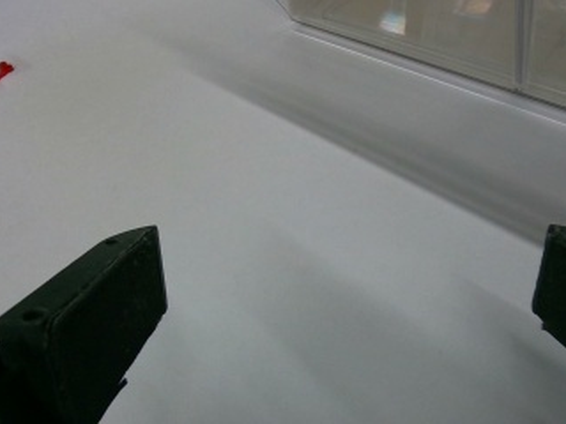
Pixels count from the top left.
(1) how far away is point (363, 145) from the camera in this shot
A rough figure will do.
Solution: 6 inches.
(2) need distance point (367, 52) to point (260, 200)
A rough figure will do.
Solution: 4 inches.
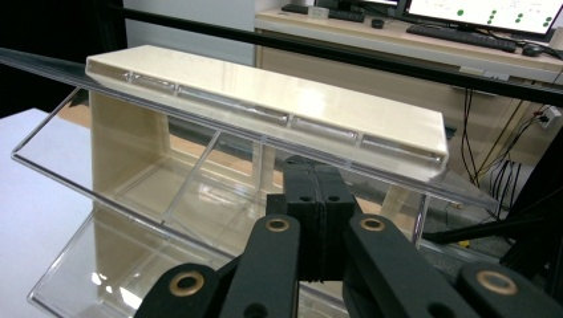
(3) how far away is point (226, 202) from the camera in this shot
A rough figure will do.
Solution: 11 inches.
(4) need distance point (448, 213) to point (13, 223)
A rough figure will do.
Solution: 62 inches.
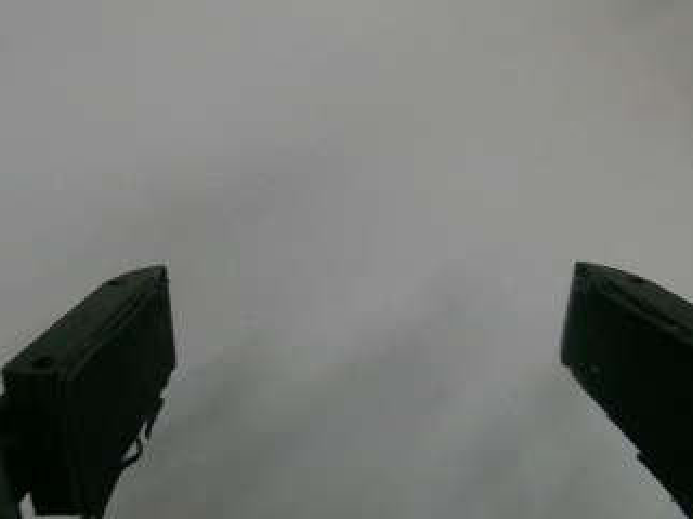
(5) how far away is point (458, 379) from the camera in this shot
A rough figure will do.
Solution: 5 inches.
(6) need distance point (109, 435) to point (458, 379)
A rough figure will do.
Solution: 4 inches.
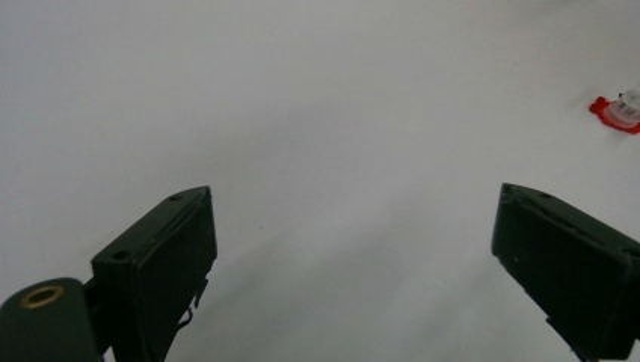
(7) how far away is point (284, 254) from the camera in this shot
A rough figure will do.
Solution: 5 inches.
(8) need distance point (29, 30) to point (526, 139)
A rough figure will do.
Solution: 11 inches.
